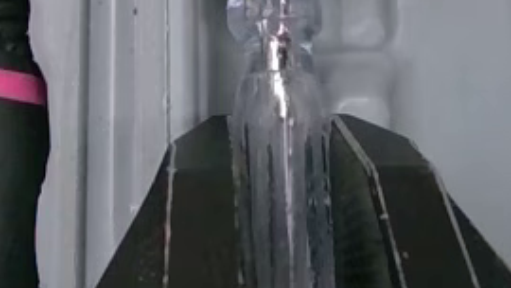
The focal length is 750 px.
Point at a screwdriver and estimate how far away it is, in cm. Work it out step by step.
Location: (281, 122)
Edge pixels: (236, 97), (319, 91)
Span in the image = sqrt((319 - 236)^2 + (97 - 91)^2) = 83 px
True span: about 1.1 cm
Distance = focal length * true span / span in the image = 750 * 1.1 / 83 = 9.9 cm
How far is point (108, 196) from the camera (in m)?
0.102
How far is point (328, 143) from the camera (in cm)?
9.8
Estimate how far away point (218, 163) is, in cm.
8.1
